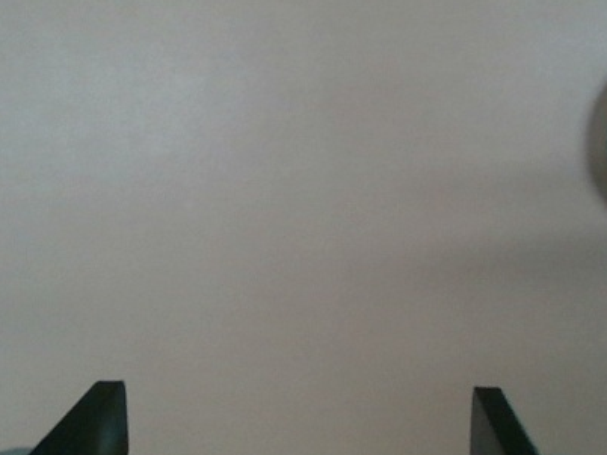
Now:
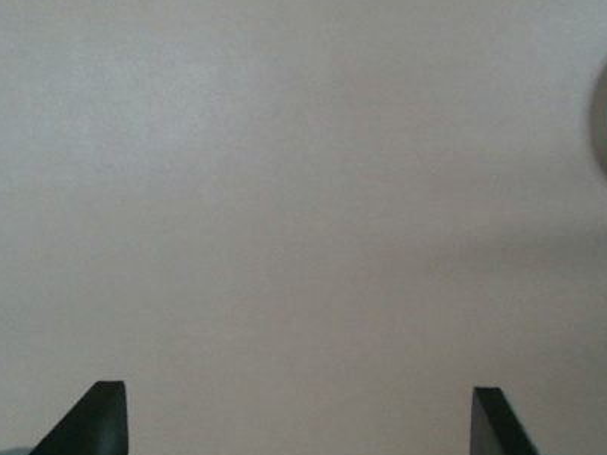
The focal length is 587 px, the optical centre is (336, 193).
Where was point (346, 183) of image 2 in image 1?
[336, 201]
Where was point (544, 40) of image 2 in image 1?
[542, 58]
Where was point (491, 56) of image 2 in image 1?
[488, 74]
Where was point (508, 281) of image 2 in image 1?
[500, 306]
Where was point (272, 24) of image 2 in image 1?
[263, 35]
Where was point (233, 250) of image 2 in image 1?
[217, 267]
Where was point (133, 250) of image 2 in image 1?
[112, 265]
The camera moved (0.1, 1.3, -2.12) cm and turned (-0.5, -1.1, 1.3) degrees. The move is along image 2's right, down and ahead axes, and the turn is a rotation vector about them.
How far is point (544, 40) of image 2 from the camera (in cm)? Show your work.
Same point in image 1: (542, 58)
Lens distortion: small
Without the rotation = (542, 58) rotated by (0.5, 1.1, -1.3) degrees = (552, 47)
Shift in x = 552 - 544 = 8 px, too small to triangulate
Depth ≈ 60.5 cm
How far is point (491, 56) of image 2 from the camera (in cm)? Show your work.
Same point in image 1: (488, 74)
Lens distortion: small
Without the rotation = (488, 74) rotated by (0.5, 1.1, -1.3) degrees = (498, 64)
Shift in y = 64 - 56 = 8 px, too small to triangulate
Depth ≈ 60.8 cm
